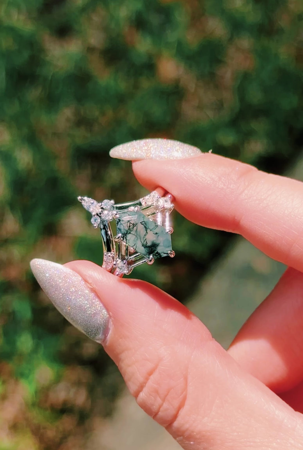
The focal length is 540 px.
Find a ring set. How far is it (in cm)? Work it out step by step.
Location: (133, 230)
Opposite edges: (102, 236), (170, 223)
Size in the image = sqrt((170 - 102)^2 + (236 - 223)^2) = 69 px
Actual size ≈ 1.3 cm
Distance from the camera = focal length * actual size / size in the image = 540 * 1.3 / 69 = 10.2 cm
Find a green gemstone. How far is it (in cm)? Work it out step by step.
Location: (143, 234)
Opposite edges: (119, 217), (169, 251)
Size in the image = sqrt((169 - 119)^2 + (251 - 217)^2) = 60 px
Actual size ≈ 1.1 cm
Distance from the camera = focal length * actual size / size in the image = 540 * 1.1 / 60 = 9.9 cm
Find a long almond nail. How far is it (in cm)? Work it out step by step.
Location: (154, 150)
Opposite edges: (110, 150), (200, 150)
Size in the image = 200 - 110 = 90 px
Actual size ≈ 1.9 cm
Distance from the camera = focal length * actual size / size in the image = 540 * 1.9 / 90 = 11.4 cm
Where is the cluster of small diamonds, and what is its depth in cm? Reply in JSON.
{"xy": [98, 210], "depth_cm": 10.1}
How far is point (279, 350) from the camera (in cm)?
12.7
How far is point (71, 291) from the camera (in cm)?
10.1
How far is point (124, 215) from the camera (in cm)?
10.1
